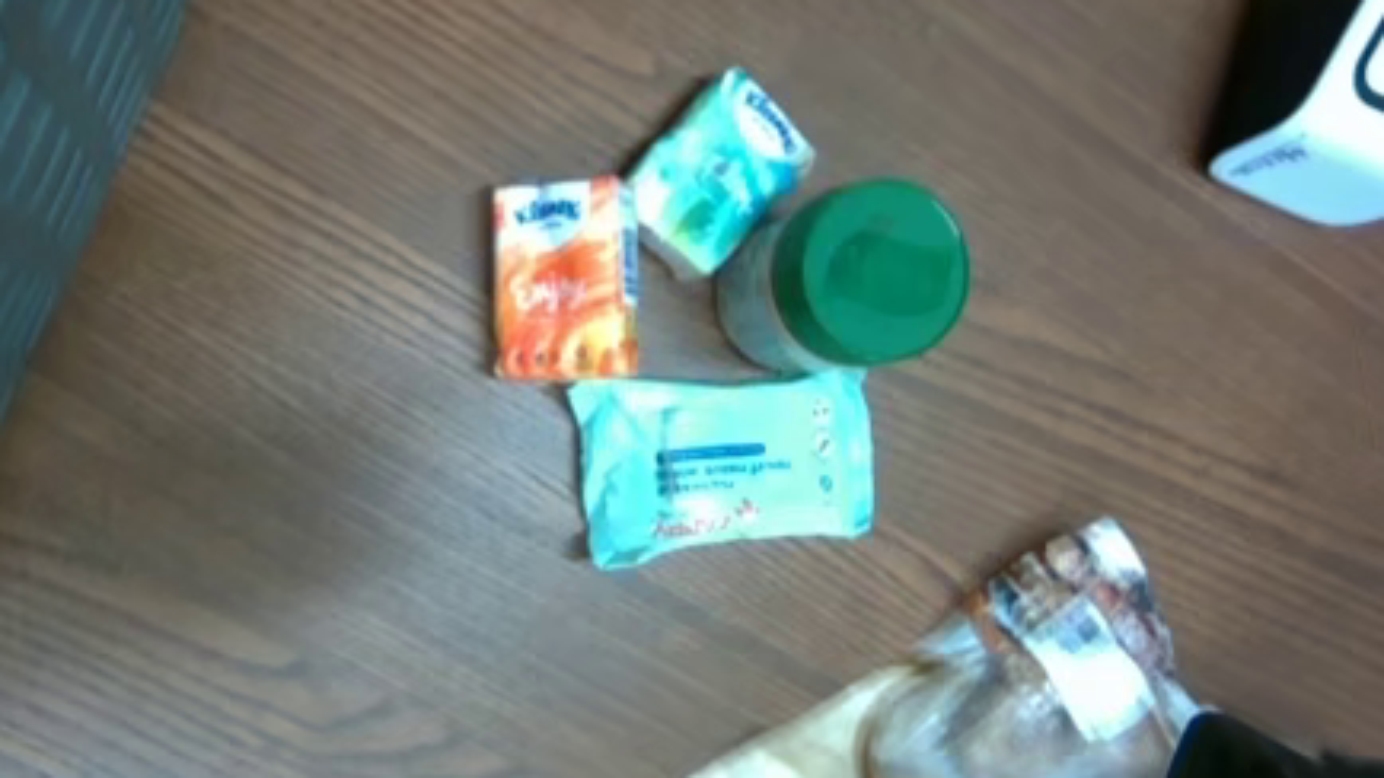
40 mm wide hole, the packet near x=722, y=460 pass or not no
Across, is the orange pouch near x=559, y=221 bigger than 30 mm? yes
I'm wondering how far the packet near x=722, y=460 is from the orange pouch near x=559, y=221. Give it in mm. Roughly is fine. approx 118 mm
